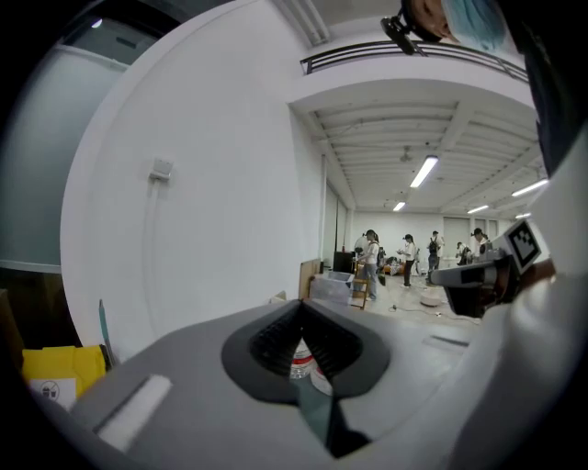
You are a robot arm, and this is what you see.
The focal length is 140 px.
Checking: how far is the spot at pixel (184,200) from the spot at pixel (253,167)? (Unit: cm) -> 51
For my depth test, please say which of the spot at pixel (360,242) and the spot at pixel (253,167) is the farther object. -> spot at pixel (360,242)
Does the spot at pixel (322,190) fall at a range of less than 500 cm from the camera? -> Yep
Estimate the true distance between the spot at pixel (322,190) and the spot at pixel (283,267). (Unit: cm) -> 141
